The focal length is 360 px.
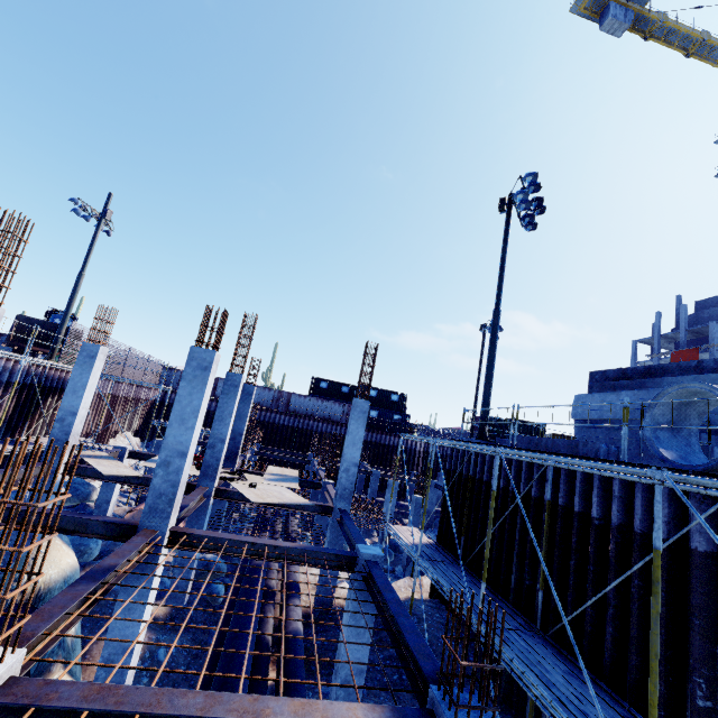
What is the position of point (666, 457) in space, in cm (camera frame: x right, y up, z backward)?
(608, -194, -708)

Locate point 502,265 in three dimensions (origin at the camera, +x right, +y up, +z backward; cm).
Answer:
(633, 414, -1588)

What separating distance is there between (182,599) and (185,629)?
1045 millimetres

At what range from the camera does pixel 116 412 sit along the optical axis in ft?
90.7

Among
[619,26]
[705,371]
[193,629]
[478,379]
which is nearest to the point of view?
[705,371]

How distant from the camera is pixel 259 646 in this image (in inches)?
349

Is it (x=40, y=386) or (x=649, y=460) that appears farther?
(x=40, y=386)

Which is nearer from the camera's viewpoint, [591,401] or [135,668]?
[135,668]

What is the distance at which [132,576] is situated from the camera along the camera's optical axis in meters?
7.66

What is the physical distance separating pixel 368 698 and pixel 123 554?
719 centimetres

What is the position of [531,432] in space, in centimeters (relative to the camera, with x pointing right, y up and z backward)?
(1256, -536, -2619)

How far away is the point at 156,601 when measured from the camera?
12594 millimetres

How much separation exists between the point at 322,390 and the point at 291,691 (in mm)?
38652

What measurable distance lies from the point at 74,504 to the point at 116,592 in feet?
26.8

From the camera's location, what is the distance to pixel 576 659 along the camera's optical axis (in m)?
7.51

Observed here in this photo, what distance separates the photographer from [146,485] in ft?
41.4

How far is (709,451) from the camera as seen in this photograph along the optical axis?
8.01 meters

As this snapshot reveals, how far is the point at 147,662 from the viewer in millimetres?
10125

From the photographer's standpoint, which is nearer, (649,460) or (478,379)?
(649,460)

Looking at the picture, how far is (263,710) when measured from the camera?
12.0 feet

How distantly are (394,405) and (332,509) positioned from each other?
31.8m

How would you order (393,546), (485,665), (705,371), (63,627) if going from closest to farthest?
1. (485,665)
2. (63,627)
3. (705,371)
4. (393,546)

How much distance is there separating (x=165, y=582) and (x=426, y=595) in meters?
10.0
